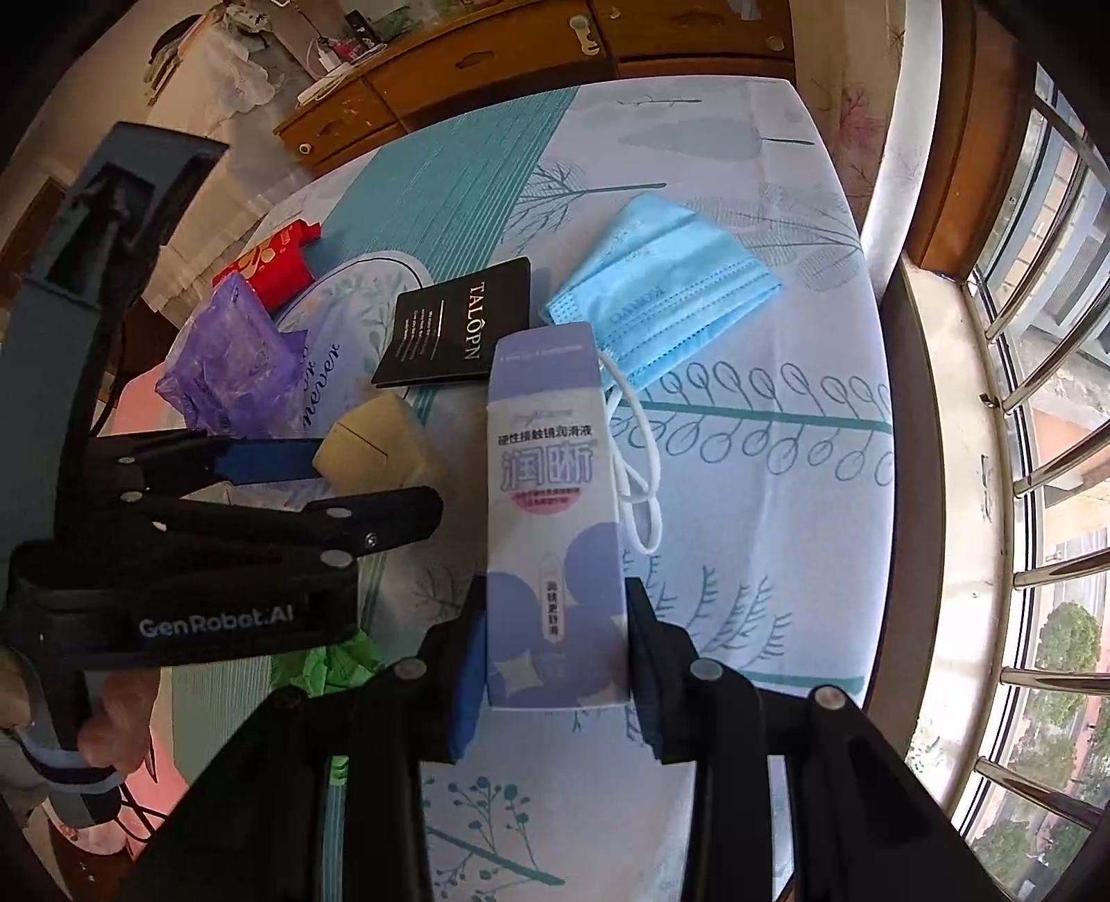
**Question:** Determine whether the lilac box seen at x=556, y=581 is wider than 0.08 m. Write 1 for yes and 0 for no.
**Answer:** 0

